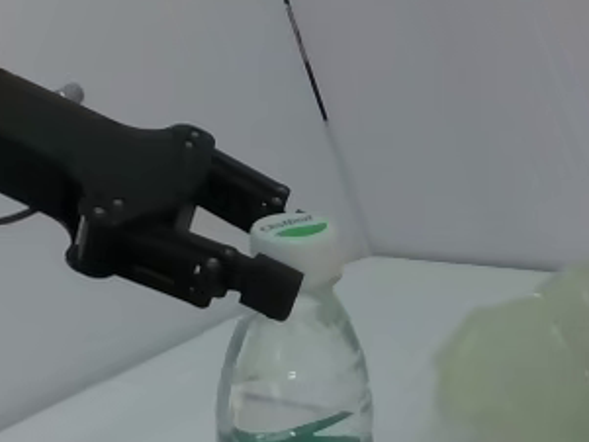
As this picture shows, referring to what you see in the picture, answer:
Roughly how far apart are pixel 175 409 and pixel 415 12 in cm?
33.4

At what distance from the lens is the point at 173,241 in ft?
1.338

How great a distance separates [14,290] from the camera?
0.928 metres

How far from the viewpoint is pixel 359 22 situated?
0.936 meters

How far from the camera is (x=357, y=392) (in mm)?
441

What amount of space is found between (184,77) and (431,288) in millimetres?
268

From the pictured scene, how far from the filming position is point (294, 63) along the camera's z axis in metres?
1.021

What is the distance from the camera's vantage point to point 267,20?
3.304 feet

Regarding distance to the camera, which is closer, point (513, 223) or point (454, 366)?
point (454, 366)

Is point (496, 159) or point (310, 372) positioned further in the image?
point (496, 159)

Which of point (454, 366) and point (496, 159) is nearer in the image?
point (454, 366)

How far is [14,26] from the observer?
91.2 centimetres

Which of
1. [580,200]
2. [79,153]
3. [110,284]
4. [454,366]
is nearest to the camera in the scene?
[79,153]

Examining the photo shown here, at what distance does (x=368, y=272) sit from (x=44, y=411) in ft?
0.960

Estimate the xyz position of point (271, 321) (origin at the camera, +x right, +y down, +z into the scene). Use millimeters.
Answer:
(-9, 37, 432)

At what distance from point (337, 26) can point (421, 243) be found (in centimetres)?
19.0

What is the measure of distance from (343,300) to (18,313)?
25.8cm

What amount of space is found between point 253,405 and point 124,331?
54.8 cm

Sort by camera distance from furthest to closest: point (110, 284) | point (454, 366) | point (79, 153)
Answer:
1. point (110, 284)
2. point (454, 366)
3. point (79, 153)

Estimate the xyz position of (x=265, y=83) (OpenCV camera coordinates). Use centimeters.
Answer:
(-2.5, -11.7, 101.0)

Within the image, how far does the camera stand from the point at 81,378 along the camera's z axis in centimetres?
95.7

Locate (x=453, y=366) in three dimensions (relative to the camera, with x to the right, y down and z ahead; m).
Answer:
(0.079, 0.073, 0.587)

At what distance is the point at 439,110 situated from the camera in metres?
0.891
